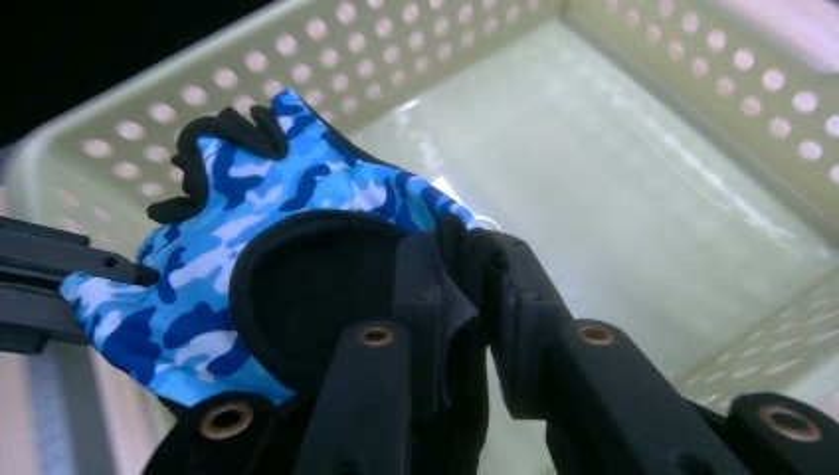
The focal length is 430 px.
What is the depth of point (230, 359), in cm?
8.3
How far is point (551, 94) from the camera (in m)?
0.24
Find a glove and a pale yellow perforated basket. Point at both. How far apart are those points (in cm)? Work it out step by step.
Glove: at (289, 192), depth ~ 10.0 cm
Pale yellow perforated basket: at (622, 123), depth ~ 22.4 cm
Difference in the image plane ~ 14.5 cm
Depth difference = 22.4 - 10.0 = 12.4 cm
Total distance = sqrt(difference in the image plane**2 + depth difference**2) = sqrt(14.5**2 + 12.4**2) = 19.1 cm
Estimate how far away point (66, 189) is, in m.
0.17
